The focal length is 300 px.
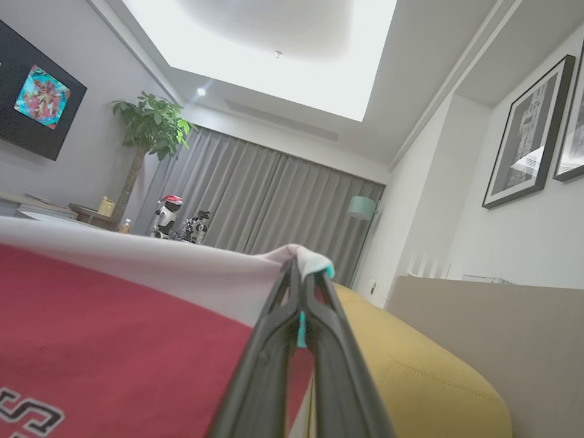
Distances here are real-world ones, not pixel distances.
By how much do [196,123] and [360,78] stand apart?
8.437 ft

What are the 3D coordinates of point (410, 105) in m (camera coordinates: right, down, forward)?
(1.049, -1.003, 2.705)

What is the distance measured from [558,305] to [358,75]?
241.6 cm

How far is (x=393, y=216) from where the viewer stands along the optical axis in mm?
2618

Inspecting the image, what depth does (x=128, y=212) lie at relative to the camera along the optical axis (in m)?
3.803

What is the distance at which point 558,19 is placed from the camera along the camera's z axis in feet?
4.318

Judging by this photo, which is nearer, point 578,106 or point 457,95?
point 578,106

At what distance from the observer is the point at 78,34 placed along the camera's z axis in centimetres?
262.3

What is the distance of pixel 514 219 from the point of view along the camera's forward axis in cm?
128.8

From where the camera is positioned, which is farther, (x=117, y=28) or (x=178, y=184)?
(x=178, y=184)

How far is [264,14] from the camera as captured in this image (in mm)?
2354

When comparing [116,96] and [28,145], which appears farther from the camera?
[116,96]

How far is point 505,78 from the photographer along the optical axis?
174.2cm

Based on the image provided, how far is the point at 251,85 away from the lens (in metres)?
3.386

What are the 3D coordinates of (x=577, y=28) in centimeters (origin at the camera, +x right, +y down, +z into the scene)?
(127.5, -85.7, 129.9)

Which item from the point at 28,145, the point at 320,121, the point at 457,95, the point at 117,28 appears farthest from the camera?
the point at 320,121

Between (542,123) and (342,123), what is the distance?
2377 millimetres

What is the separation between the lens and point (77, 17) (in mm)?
2570

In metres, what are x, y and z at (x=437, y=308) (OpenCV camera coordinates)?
(0.557, 0.342, 1.109)

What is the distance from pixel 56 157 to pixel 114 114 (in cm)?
81.9

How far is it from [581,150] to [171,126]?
11.372 ft

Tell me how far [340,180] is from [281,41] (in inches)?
76.26

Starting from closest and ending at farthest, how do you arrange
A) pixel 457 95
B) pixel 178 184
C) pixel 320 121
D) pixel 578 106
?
1. pixel 578 106
2. pixel 457 95
3. pixel 320 121
4. pixel 178 184
